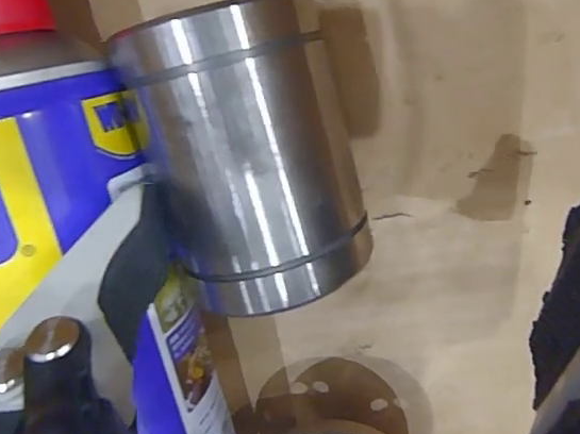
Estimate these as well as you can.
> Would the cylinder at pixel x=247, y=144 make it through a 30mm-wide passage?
no
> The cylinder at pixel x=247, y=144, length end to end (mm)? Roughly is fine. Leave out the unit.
70
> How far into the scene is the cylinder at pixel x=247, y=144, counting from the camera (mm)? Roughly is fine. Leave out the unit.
111
